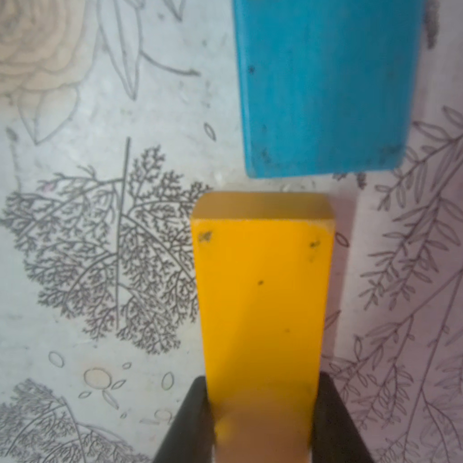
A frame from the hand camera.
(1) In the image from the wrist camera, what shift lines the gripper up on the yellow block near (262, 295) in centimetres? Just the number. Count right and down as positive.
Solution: +0.0, -4.3
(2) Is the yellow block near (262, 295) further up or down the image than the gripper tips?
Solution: up
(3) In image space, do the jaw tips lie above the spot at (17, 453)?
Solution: yes
